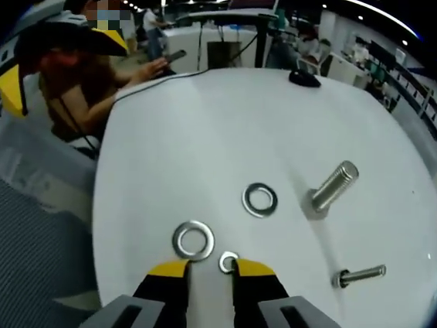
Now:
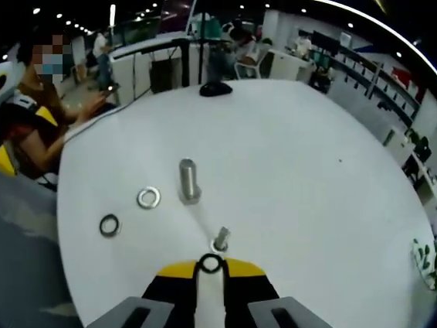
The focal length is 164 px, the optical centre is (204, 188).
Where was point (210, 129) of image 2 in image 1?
[313, 122]
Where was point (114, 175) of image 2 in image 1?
[196, 152]
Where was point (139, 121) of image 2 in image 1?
[223, 91]
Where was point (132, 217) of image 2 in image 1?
[229, 225]
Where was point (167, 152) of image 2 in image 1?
[271, 136]
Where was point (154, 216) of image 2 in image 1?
[265, 228]
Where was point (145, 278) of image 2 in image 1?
hidden
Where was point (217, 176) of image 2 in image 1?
hidden
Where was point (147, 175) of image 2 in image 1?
[250, 162]
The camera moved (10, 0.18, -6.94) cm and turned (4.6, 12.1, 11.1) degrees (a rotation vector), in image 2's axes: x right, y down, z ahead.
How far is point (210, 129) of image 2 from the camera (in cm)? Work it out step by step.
In image 1: (313, 122)
Lens distortion: too large to triangulate
Estimated depth ≈ 32.9 cm
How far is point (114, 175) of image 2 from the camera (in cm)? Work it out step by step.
In image 1: (196, 152)
Lens distortion: too large to triangulate
Estimated depth ≈ 25.3 cm
